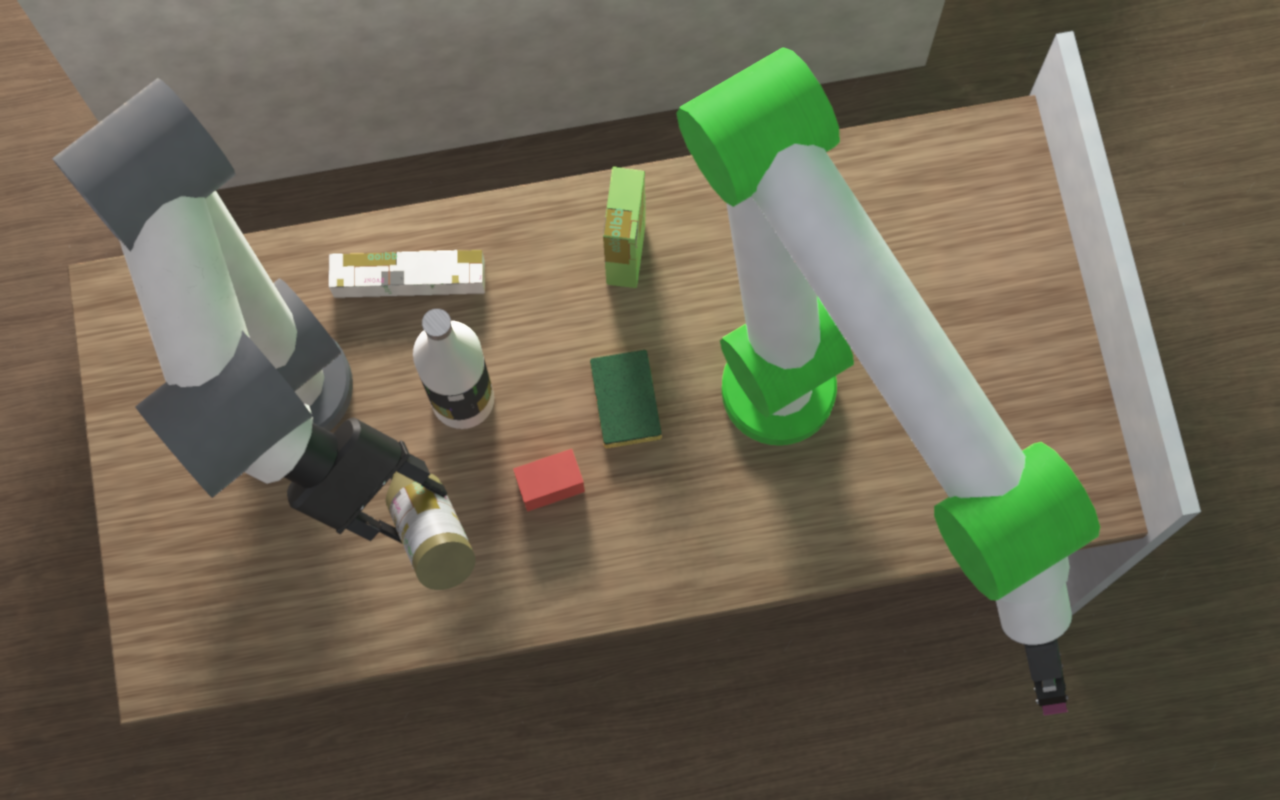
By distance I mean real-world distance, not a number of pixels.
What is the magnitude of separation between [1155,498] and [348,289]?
979 mm

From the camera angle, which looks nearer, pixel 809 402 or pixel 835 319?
pixel 835 319

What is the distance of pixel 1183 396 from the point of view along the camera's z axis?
10.063 ft

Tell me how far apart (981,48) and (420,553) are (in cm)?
165.0

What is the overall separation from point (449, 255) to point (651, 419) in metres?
0.315

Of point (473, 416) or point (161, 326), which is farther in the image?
point (473, 416)

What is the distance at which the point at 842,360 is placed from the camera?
2227 millimetres

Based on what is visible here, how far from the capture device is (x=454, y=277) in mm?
2409

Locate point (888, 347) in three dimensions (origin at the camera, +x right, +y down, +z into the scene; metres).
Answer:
(0.225, -0.047, 1.819)

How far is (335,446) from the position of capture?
1.916m

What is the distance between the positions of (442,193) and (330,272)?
773mm

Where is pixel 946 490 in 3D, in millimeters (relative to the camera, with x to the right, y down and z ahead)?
(282, 83, 1848)

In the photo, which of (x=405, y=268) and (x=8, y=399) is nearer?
(x=405, y=268)

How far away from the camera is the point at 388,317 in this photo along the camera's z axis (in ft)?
8.002

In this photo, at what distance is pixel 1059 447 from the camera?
2390 mm

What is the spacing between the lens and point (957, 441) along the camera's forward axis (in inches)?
71.57

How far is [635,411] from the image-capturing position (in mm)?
2379
